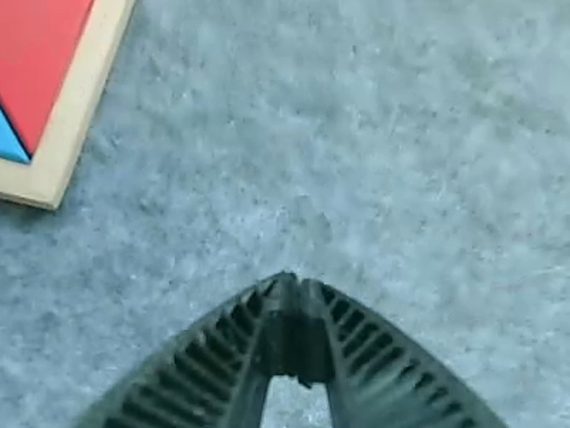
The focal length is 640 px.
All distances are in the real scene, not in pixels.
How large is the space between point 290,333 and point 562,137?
0.504ft

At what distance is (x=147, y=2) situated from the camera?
219mm

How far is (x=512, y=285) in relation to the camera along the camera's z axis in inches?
8.20

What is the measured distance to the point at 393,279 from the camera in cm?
20.5

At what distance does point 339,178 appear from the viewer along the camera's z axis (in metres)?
0.211

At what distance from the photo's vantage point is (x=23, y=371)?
18.6 cm

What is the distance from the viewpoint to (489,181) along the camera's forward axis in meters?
0.216

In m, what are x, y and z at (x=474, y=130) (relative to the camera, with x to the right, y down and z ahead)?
(0.067, -0.029, 0.220)

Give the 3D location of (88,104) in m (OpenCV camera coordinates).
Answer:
(-0.060, -0.034, 0.201)

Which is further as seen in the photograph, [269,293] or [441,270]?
[441,270]

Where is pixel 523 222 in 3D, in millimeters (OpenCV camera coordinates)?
(81, 3, 214)

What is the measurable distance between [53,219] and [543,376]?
15.9 centimetres

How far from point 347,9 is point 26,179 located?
121 mm

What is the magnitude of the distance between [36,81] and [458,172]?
138mm

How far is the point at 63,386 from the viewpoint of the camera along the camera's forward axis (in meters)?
0.186

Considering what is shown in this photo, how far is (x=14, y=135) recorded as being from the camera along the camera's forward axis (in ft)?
0.635

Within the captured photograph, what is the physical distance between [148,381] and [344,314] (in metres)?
0.036

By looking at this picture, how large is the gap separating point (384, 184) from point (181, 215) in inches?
2.63

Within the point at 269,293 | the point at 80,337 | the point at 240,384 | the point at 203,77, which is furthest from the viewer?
the point at 203,77

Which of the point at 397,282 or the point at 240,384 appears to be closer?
the point at 240,384

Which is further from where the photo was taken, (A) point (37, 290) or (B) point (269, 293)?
(A) point (37, 290)

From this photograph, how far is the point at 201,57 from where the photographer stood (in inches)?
8.52

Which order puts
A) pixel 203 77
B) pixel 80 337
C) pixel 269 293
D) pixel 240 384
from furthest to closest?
1. pixel 203 77
2. pixel 80 337
3. pixel 269 293
4. pixel 240 384
